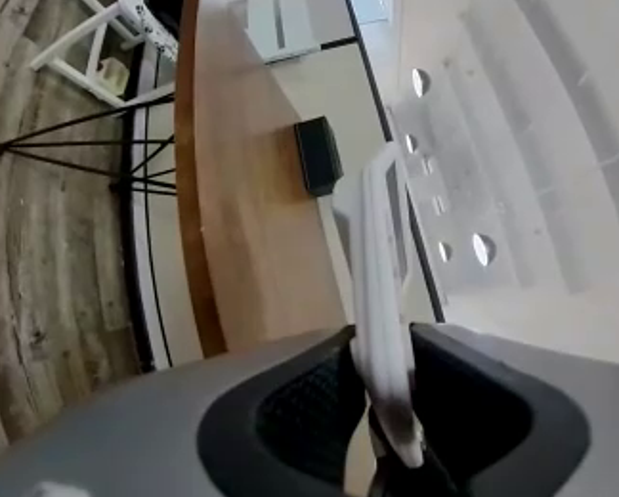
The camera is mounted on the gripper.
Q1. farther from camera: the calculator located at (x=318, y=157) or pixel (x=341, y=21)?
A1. pixel (x=341, y=21)

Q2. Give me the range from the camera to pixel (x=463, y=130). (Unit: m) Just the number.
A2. 4.8

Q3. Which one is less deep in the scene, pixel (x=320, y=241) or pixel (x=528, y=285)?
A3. pixel (x=320, y=241)

